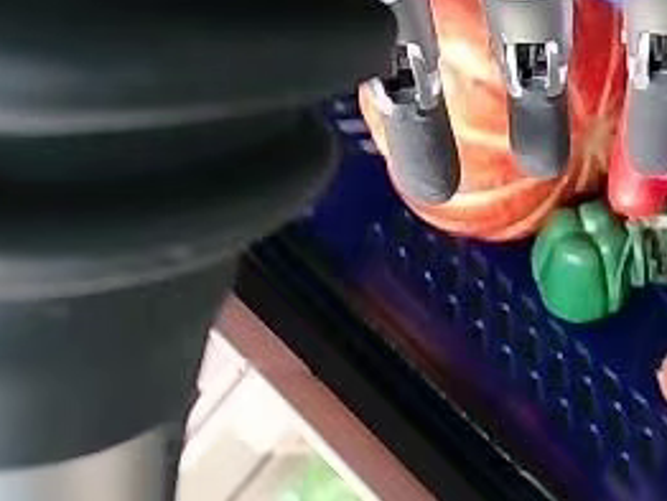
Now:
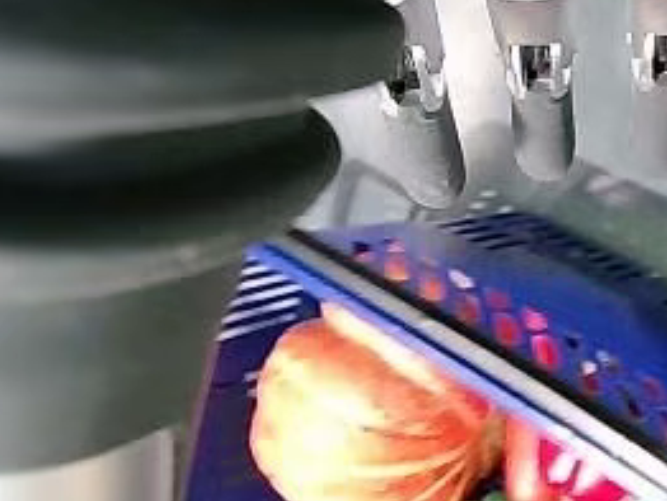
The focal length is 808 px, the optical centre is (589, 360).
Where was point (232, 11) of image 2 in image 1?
on the gripper
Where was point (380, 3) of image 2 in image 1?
on the gripper
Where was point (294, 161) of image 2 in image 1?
on the gripper
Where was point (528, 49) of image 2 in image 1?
on the gripper
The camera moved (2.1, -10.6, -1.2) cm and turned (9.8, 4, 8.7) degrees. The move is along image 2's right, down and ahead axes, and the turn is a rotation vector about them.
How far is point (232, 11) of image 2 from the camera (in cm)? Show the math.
Same point in image 1: it moves with the camera, so can't triangulate
Estimated depth ~ 4.9 cm
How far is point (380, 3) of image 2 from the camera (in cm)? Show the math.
Same point in image 1: it moves with the camera, so can't triangulate
Estimated depth ~ 6.4 cm
